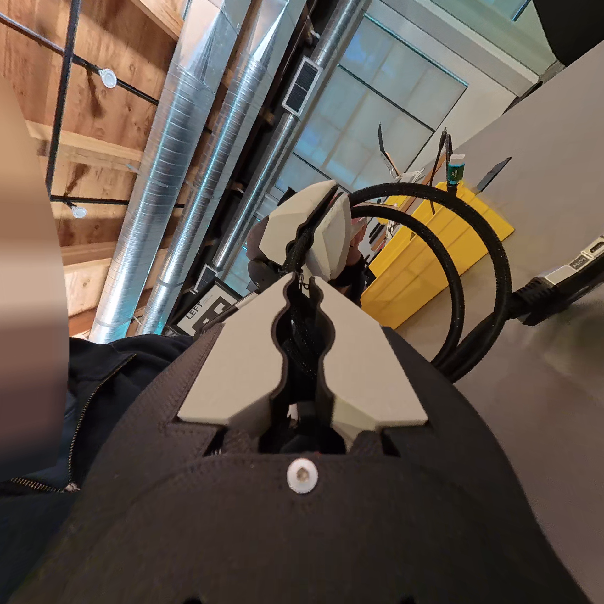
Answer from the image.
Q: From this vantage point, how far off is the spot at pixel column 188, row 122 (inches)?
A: Around 99.0 in
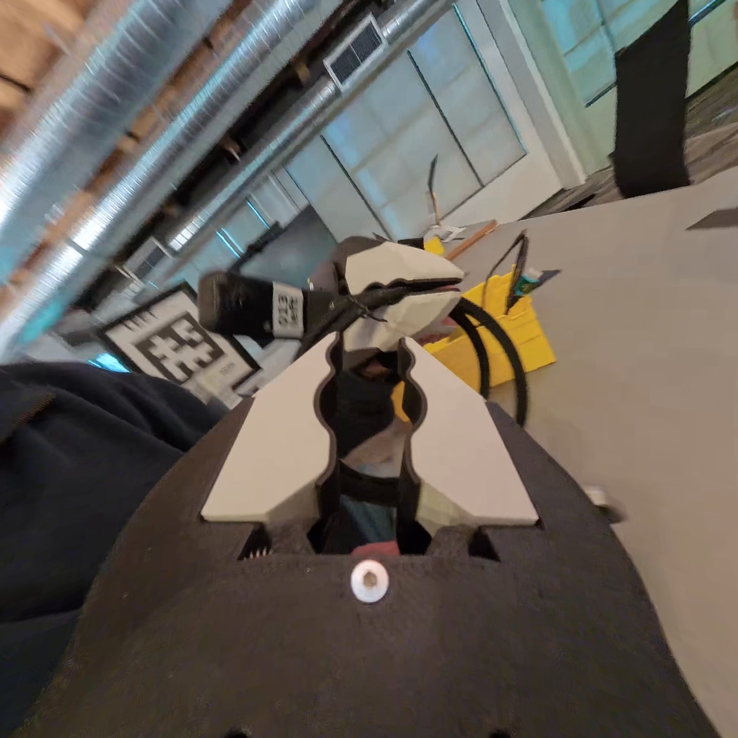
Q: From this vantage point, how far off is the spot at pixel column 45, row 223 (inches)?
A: Around 103.1 in
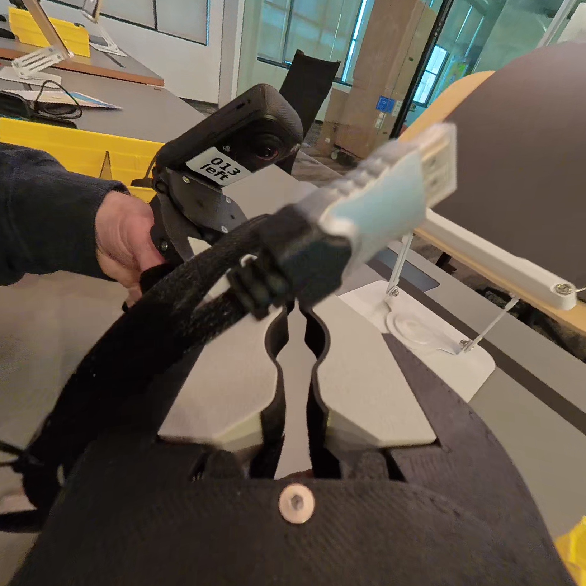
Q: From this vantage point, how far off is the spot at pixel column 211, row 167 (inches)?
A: Around 8.3 in
